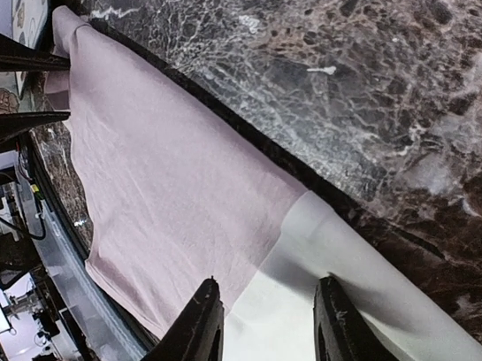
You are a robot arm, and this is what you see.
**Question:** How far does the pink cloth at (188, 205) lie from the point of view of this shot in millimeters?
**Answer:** about 121 millimeters

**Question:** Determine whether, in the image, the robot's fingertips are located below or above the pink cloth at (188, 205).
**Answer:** below

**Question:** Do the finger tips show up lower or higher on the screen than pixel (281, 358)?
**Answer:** higher

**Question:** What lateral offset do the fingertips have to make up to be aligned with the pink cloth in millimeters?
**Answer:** left 33 millimeters

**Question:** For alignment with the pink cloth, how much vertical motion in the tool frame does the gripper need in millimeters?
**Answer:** up 16 millimeters

